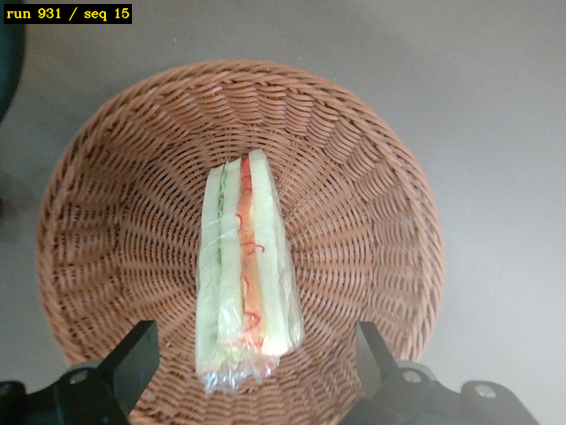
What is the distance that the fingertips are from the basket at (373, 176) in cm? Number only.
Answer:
14.5
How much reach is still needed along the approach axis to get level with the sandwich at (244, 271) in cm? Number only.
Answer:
2.8
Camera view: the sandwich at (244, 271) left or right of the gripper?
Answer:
left
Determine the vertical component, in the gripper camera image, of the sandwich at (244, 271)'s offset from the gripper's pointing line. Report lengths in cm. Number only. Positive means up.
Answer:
1.8
